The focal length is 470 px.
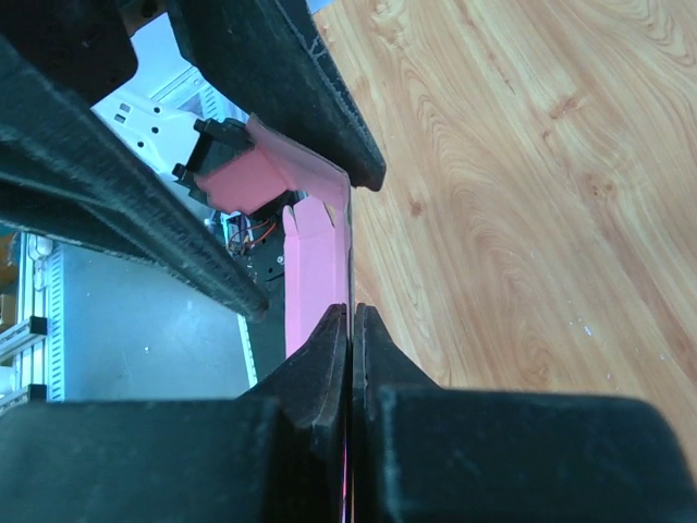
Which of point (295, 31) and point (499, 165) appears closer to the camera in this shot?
point (295, 31)

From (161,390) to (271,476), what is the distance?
621mm

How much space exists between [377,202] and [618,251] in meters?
0.237

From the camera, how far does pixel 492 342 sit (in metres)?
0.415

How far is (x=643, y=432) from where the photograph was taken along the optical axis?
3.2cm

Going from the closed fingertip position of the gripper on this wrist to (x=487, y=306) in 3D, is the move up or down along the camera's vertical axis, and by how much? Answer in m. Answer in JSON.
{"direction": "down", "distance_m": 0.024}

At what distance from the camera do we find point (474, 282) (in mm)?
438

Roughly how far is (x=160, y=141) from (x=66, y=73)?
321 millimetres

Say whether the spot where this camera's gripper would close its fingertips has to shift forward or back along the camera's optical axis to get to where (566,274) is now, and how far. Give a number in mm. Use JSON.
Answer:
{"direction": "forward", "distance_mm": 250}

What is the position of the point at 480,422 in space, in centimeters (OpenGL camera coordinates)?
(0.9, -1.1, -3.3)

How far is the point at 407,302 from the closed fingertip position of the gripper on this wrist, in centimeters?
32.3

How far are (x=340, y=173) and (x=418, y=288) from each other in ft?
1.114

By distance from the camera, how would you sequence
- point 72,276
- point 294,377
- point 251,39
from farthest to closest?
point 72,276 > point 251,39 > point 294,377

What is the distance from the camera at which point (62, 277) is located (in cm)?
76.5

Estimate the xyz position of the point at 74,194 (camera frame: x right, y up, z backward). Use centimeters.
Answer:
(-5.6, 1.4, -9.5)

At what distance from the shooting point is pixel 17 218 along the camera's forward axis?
115mm

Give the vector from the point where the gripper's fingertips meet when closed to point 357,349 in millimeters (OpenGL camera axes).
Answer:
(7, -2, 47)

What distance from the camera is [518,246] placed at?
1.397 feet

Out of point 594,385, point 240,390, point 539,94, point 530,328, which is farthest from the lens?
point 240,390

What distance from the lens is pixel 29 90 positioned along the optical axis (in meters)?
0.076

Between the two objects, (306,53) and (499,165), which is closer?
(306,53)

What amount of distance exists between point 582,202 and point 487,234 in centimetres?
8.6

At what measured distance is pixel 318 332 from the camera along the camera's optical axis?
11.4 cm

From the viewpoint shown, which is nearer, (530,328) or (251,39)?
(251,39)

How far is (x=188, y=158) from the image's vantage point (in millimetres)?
437

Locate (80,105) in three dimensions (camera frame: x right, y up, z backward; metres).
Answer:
(-0.047, 0.027, -0.081)

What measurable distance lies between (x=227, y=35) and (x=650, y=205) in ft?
1.264
